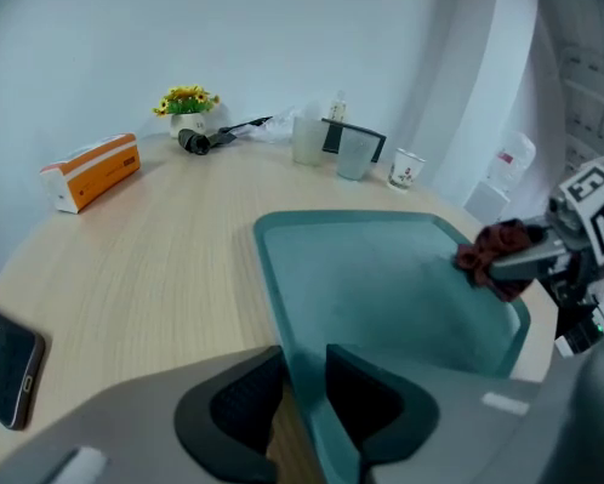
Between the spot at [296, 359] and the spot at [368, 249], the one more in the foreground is the spot at [296, 359].
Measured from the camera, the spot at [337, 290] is 6 inches away.
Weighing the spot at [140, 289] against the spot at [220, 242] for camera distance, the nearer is the spot at [140, 289].
